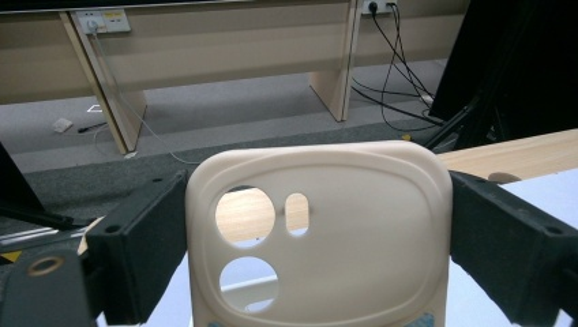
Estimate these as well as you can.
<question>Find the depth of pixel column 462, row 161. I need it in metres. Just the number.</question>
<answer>0.4</answer>
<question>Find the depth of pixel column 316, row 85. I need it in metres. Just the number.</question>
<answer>2.0</answer>
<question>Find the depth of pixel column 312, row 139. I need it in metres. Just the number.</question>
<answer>1.6</answer>
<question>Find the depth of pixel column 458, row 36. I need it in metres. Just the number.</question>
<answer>1.2</answer>
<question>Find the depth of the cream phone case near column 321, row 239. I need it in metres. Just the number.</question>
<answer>0.1</answer>
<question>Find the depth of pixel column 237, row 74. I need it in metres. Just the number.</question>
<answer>1.5</answer>
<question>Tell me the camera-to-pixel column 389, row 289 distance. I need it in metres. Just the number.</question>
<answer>0.1</answer>
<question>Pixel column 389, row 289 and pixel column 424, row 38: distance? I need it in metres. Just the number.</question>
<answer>1.7</answer>
